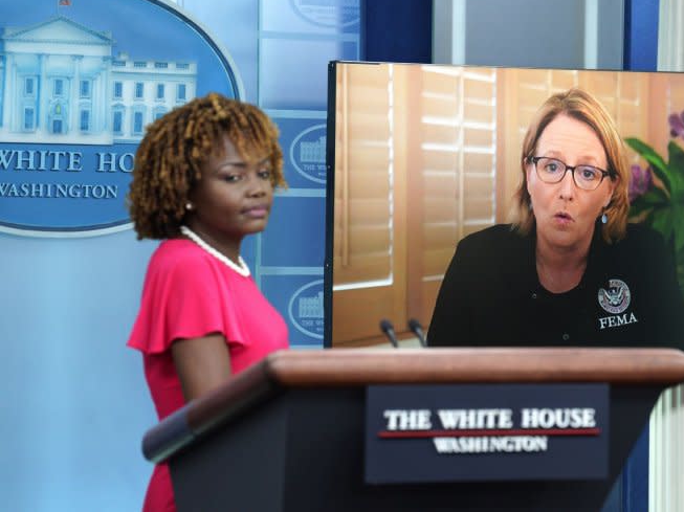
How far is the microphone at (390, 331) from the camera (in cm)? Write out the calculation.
Edges: (383, 319), (395, 347)
Actual size across the line of sight ~ 5.8 cm
Size in pixels = sqrt((395 - 383)**2 + (347 - 319)**2) = 30 px
Focal length ~ 2100 px
Depth = focal length * actual size / size in pixels = 2100 * 5.8 / 30 = 406.0 cm
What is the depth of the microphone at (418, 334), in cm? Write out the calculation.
Edges: (410, 318), (426, 346)
Actual size across the line of sight ~ 6.1 cm
Size in pixels = sqrt((426 - 410)**2 + (346 - 318)**2) = 32 px
Depth = focal length * actual size / size in pixels = 2100 * 6.1 / 32 = 400.3 cm
